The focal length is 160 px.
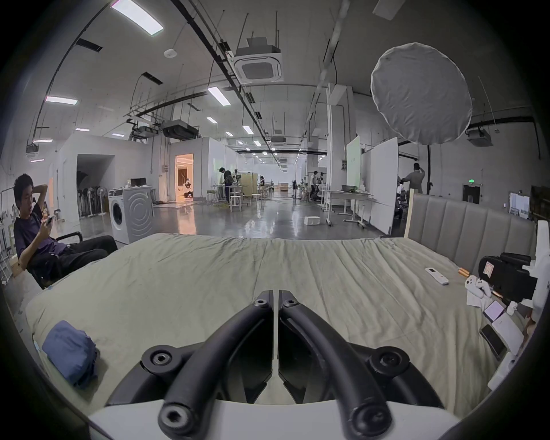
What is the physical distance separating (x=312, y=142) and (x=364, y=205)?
15.826 feet

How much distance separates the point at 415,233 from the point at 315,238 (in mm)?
1741

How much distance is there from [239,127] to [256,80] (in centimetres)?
474.1

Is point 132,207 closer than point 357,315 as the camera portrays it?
No

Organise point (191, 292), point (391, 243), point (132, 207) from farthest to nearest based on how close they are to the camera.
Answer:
1. point (132, 207)
2. point (391, 243)
3. point (191, 292)

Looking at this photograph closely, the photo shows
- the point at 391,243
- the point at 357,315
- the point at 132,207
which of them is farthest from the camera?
the point at 132,207

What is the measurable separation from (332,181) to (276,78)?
398.3 cm

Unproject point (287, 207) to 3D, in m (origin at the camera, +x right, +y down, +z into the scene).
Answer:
(0.410, -0.440, 5.490)

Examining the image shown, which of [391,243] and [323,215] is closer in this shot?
[391,243]

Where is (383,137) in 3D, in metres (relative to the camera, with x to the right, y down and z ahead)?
(4.820, -3.717, 5.601)

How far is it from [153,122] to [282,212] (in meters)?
6.622

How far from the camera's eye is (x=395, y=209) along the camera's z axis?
2281 millimetres

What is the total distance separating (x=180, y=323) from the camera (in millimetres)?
322

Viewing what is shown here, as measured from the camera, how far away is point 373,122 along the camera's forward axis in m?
5.416

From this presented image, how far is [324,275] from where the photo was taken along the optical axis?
1.976 feet

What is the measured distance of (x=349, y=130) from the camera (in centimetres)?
524.6

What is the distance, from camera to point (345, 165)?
547.9cm

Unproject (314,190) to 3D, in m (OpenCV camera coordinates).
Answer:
(1.733, -1.377, 7.084)

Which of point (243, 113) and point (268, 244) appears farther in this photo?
point (243, 113)

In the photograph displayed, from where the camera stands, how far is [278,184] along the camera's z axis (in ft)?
24.201

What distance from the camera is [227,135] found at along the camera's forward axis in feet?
24.002

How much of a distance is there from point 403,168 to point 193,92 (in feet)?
35.149

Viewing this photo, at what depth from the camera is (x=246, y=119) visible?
258.98 inches
